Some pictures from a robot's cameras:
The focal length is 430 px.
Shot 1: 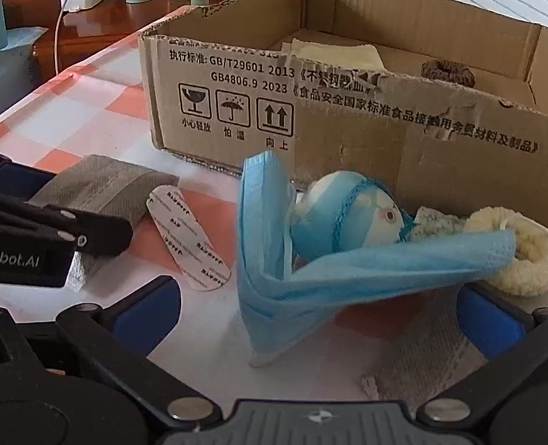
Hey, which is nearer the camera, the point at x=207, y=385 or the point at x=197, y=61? the point at x=207, y=385
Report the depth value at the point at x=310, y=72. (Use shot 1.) roughly 7.6 inches
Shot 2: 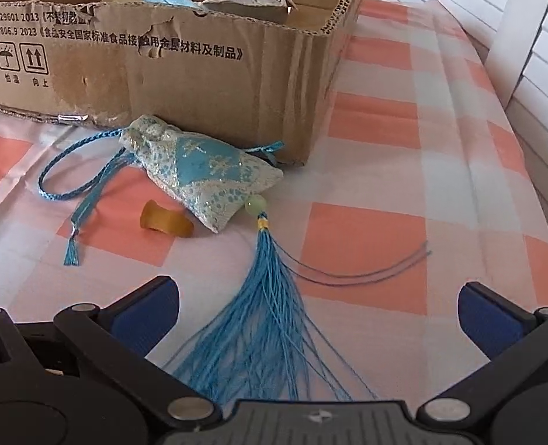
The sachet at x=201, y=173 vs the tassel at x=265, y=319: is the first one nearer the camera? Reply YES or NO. NO
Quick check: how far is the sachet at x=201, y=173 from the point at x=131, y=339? roughly 4.0 inches
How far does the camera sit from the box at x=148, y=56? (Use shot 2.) roughly 7.6 inches
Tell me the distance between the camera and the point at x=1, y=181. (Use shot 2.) roughly 8.0 inches
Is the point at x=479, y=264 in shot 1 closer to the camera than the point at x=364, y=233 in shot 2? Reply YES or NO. YES
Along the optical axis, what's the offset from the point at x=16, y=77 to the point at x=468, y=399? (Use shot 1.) roughly -21.2 inches
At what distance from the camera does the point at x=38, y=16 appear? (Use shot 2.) roughly 7.4 inches
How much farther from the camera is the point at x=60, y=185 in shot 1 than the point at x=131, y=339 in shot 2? 4.5 inches
